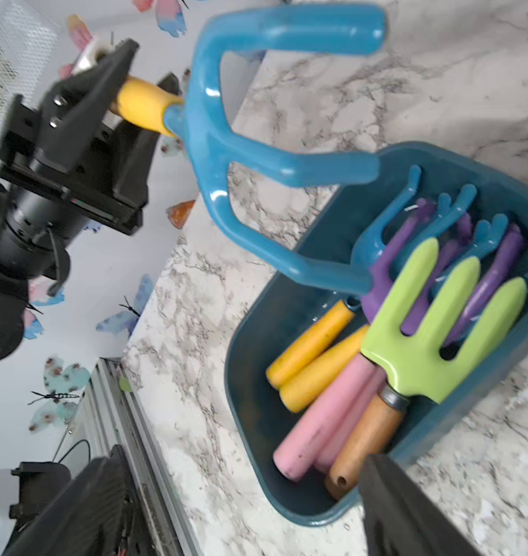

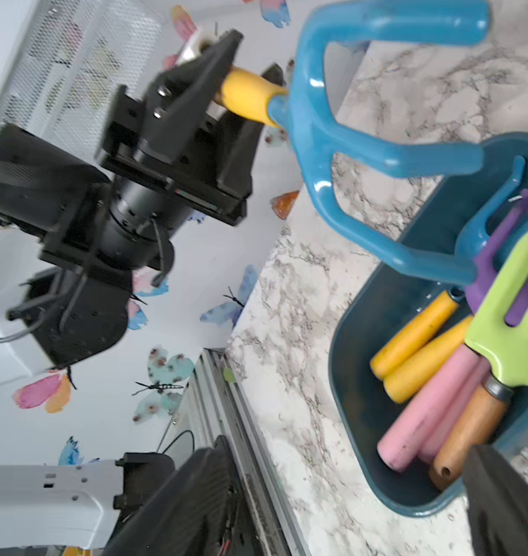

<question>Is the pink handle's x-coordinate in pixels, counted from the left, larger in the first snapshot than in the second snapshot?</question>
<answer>No.</answer>
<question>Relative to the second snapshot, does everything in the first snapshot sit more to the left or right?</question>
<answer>Left.</answer>
